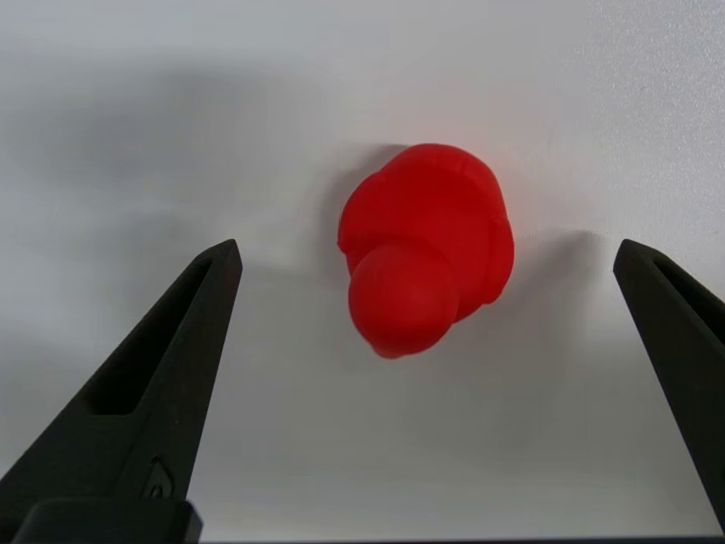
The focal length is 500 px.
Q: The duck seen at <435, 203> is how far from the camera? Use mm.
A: It's 117 millimetres away.
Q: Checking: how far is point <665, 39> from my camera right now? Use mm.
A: 115 millimetres, roughly.
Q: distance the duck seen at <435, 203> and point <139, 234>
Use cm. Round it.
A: About 11 centimetres apart.
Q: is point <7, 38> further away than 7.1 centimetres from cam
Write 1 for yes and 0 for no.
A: 1
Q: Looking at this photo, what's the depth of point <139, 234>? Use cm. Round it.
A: Depth: 18 centimetres.
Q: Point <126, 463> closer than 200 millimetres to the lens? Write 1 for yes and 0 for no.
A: 1
